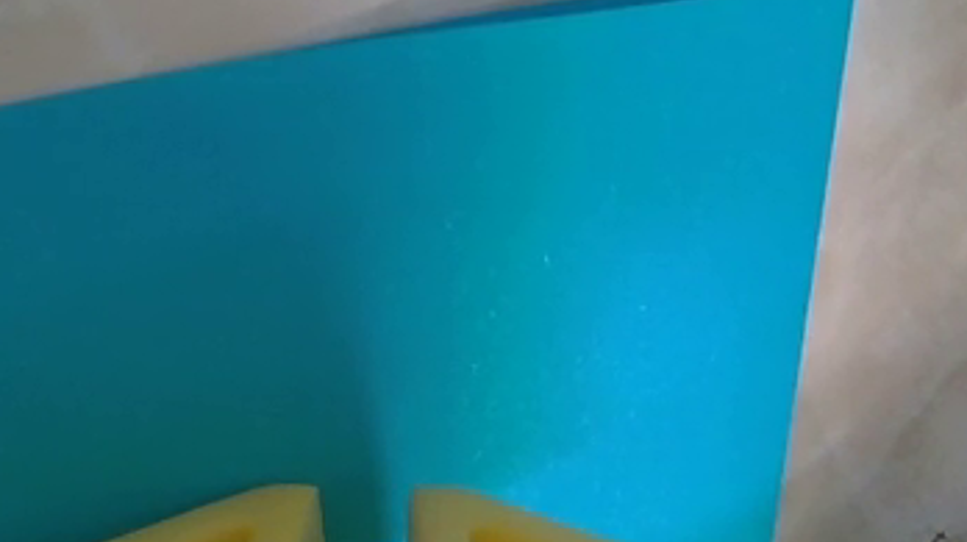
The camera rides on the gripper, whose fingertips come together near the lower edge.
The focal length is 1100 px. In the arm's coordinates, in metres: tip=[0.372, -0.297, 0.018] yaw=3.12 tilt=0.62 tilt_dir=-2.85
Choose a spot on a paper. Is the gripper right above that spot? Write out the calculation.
Paper: at (262, 298)
Going straight down, the gripper lands at: (351, 527)
Gap right in the picture: about -0.008 m
Gap up in the picture: about 0.024 m
Picture right, in the arm's axes = (cos(yaw), sin(yaw)) = (cos(3.12), sin(3.12)) = (-1.000, 0.022)
Picture up, in the arm's axes = (-sin(yaw), cos(yaw)) = (-0.022, -1.000)
Move = gap right * picture right + gap up * picture up = -0.008 * (-1.000, 0.022) + 0.024 * (-0.022, -1.000) = (0.007, -0.024) m
Goal = tip + move = (0.372, -0.297) + (0.007, -0.024) = (0.379, -0.321) m
Distance to move = sqrt(0.007^2 + (-0.024)^2) = 0.025 m
Lined up (within 0.02 m)? 0.025 >= 0.02, so no
